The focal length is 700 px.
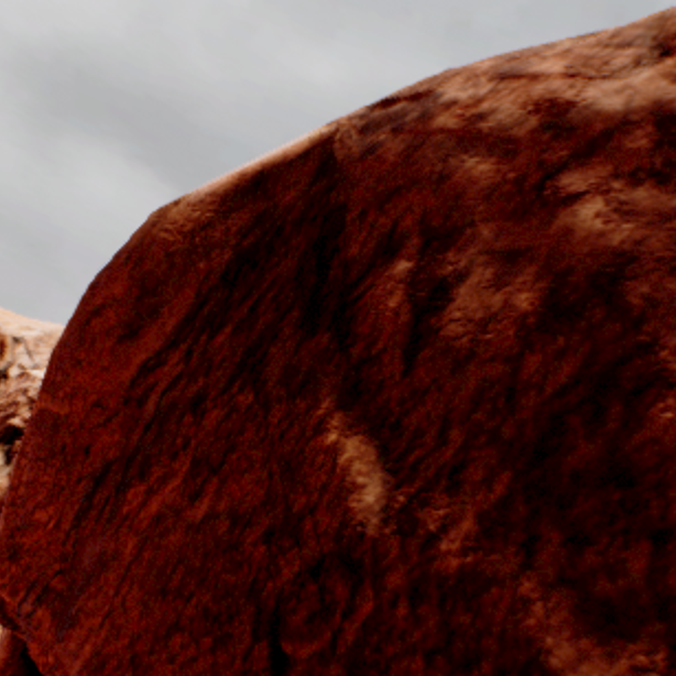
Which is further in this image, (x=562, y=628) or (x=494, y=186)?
(x=494, y=186)

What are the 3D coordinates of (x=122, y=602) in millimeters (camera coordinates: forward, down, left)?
(5849, 2346, 1918)

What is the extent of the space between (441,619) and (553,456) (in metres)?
1.22

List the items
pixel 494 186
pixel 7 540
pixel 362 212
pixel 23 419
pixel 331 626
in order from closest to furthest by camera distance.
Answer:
pixel 331 626 < pixel 494 186 < pixel 362 212 < pixel 7 540 < pixel 23 419

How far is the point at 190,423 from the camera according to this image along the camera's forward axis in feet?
19.7

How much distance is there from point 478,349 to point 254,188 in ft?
9.97

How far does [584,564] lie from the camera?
4.03 meters

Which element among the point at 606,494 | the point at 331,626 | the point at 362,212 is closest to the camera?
the point at 606,494

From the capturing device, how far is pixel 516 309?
501cm

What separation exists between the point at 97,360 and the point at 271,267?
78.7 inches

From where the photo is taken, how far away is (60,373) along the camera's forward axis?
7.18 metres

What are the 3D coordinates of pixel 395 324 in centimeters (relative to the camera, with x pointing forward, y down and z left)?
(528, -7, -39)

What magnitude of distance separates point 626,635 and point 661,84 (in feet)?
12.7

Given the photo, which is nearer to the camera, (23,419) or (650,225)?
(650,225)

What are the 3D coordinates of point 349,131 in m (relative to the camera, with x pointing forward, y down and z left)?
(6.77, -1.85, -0.06)

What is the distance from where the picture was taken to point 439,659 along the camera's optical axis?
13.5ft

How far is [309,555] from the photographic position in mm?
4857

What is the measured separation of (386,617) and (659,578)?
1578 mm

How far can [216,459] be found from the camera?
5.66 meters

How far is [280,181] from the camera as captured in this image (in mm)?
6868

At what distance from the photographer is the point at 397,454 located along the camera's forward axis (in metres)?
4.88

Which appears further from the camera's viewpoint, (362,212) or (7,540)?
(7,540)

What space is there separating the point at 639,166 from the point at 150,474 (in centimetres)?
454
